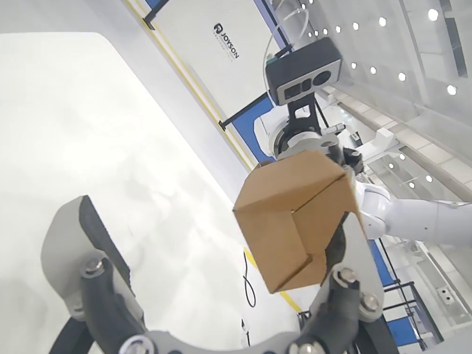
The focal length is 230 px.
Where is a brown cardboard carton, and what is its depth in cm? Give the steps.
Position in the image: (291, 204)
Endpoints: (245, 240), (356, 201)
Apparent span = √((356 − 245)² + (240 − 201)²) = 118 px
Real span ≈ 8.1 cm
Distance from the camera = focal length × real span / apparent span = 230 × 8.1 / 118 = 15.8 cm
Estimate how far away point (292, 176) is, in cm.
17.8
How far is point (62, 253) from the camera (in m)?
0.08
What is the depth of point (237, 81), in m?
2.77
